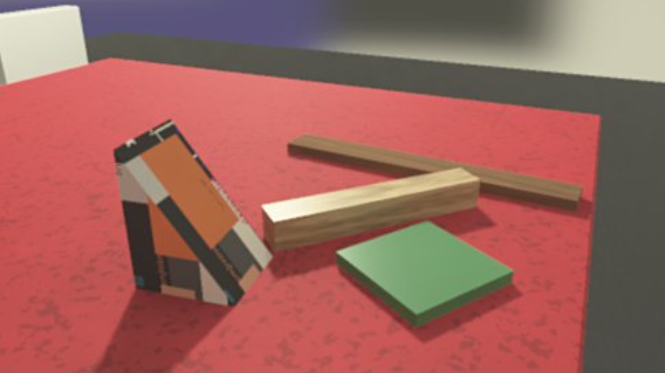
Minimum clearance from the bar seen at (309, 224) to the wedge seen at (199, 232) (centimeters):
0.4
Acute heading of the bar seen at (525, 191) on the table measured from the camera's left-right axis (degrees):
29
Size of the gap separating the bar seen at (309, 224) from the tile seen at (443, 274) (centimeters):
1.5
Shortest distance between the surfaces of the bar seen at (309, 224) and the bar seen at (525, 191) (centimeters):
1.0
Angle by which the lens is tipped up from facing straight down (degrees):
66
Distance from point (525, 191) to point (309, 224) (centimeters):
15.6
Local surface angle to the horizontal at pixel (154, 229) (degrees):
90
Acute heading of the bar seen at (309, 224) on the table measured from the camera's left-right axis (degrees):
24
